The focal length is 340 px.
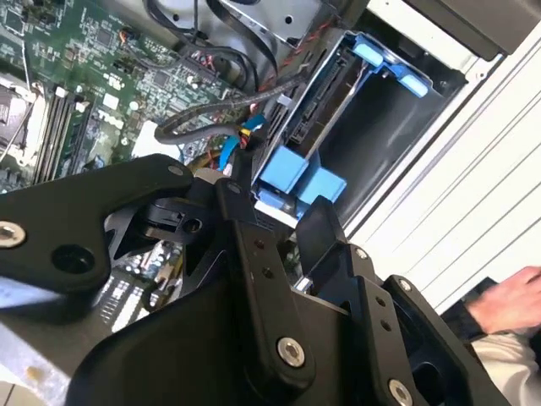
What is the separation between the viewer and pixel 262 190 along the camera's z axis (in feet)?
0.72

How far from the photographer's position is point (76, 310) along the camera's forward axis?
0.210 ft

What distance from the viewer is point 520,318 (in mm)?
560

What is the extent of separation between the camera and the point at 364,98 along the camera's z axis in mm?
309

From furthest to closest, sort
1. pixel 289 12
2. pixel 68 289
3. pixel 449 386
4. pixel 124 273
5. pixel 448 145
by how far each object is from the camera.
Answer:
pixel 124 273 → pixel 448 145 → pixel 289 12 → pixel 449 386 → pixel 68 289

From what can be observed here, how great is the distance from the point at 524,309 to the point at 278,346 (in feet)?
2.18

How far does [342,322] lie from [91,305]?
0.06 m

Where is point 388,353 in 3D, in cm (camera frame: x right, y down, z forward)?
(2.8, 3.6, 7.9)

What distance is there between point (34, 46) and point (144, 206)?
32.0 centimetres

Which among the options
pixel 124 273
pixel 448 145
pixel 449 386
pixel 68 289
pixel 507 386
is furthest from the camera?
pixel 507 386

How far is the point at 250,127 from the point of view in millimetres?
254

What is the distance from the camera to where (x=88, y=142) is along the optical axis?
1.164 feet

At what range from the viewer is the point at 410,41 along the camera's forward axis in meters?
0.17

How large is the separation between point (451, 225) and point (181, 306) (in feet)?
1.35

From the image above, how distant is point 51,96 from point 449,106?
346 mm

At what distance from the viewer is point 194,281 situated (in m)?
0.11

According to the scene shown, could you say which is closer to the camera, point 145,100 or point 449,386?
point 449,386

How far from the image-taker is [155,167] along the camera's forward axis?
10.3 centimetres

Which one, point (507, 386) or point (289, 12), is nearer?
point (289, 12)

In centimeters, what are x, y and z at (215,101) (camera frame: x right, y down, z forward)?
(-5.3, -9.8, 32.7)

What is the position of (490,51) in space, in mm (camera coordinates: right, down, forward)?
(109, -74, 162)

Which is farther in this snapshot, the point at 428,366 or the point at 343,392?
the point at 428,366
